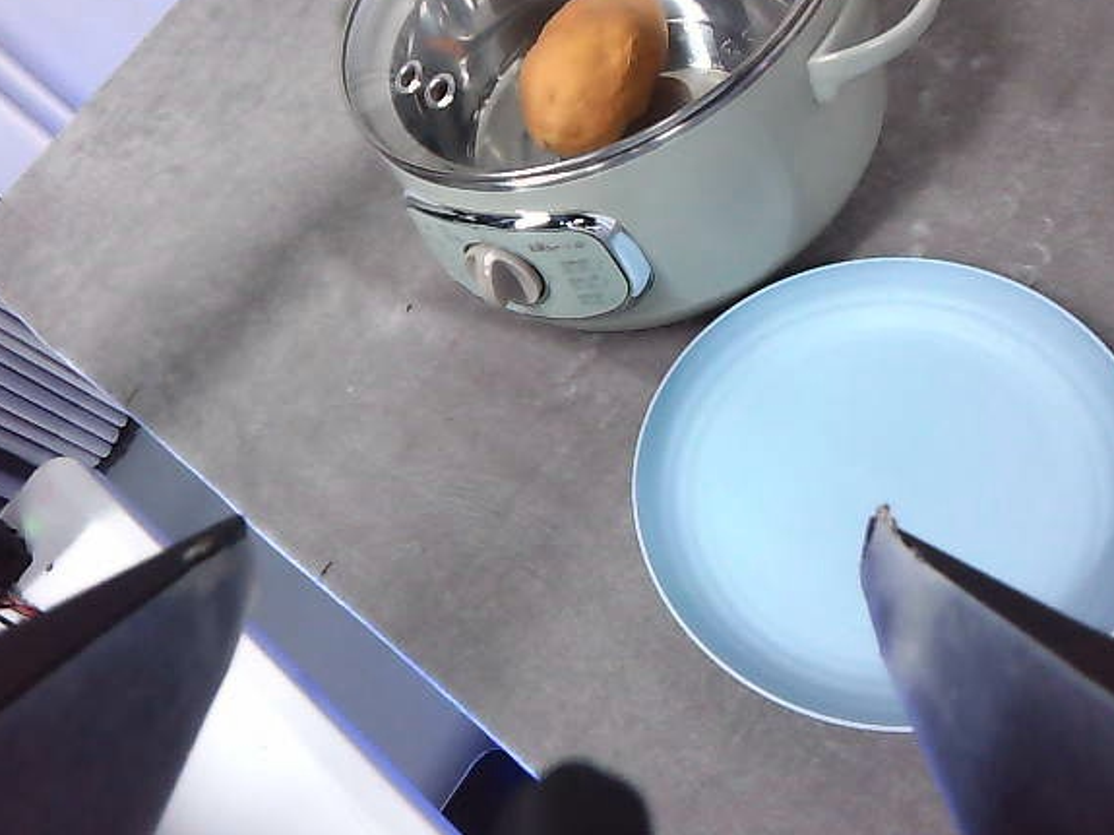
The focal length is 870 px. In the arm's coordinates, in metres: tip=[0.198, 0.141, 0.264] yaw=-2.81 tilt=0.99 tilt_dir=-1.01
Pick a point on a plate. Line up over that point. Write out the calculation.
Plate: at (894, 473)
Where the gripper would land: (775, 785)
Error right in the image ≈ 0.066 m
Error up in the image ≈ 0.116 m
Image right, in the arm's axes = (cos(yaw), sin(yaw)) = (cos(-2.81), sin(-2.81)) = (-0.946, -0.326)
Image up, in the arm's axes = (-sin(yaw), cos(yaw)) = (0.326, -0.946)
Move = error right · image right + error up · image up = 0.066 · (-0.946, -0.326) + 0.116 · (0.326, -0.946) = (-0.025, -0.131) m
New position = tip + move = (0.198, 0.141) + (-0.025, -0.131) = (0.173, 0.010) m
Distance to move = √((-0.025)² + (-0.131)²) = 0.133 m
Lined up before the move (within 0.02 m)? 0.133 ≥ 0.02, so no
